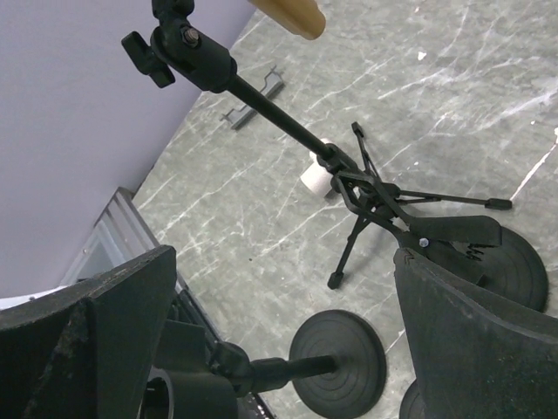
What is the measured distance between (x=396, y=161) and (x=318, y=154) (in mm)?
184

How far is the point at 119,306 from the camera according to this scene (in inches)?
4.15

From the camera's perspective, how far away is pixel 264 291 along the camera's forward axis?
19.03 inches

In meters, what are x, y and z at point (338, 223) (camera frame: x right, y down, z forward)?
(0.071, 0.016, 0.447)

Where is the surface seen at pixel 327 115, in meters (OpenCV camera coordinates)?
(0.064, -0.124, 0.496)

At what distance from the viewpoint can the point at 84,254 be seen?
0.740 meters

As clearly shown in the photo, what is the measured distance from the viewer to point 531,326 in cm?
6.9

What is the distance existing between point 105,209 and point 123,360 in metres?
0.691

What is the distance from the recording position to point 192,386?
0.677ft

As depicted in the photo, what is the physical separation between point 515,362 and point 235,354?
225mm

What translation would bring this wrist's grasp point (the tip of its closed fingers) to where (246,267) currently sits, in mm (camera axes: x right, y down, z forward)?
(-45, 60, 362)

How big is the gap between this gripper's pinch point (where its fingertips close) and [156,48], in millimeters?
107

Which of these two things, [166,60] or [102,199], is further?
[102,199]

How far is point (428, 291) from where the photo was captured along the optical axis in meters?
0.107

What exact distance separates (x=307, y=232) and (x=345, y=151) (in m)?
0.111

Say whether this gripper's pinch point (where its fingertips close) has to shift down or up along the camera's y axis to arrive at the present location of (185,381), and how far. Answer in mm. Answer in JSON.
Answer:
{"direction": "down", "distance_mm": 75}

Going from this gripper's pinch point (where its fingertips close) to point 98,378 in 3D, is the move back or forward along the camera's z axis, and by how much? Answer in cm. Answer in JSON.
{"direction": "back", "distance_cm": 5.4}

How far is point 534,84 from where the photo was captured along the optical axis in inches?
14.15

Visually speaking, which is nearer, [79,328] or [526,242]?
[79,328]

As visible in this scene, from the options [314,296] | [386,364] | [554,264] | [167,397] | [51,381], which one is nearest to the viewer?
[51,381]

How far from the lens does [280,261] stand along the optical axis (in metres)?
0.482

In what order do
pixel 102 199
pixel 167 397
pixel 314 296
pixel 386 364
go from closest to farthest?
pixel 167 397 < pixel 386 364 < pixel 314 296 < pixel 102 199

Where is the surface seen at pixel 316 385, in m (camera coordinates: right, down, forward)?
(0.039, 0.184, 0.395)

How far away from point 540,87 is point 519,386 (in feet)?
1.291

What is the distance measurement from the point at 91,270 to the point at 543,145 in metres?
0.721

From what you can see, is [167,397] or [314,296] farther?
[314,296]

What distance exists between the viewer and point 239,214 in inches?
21.36
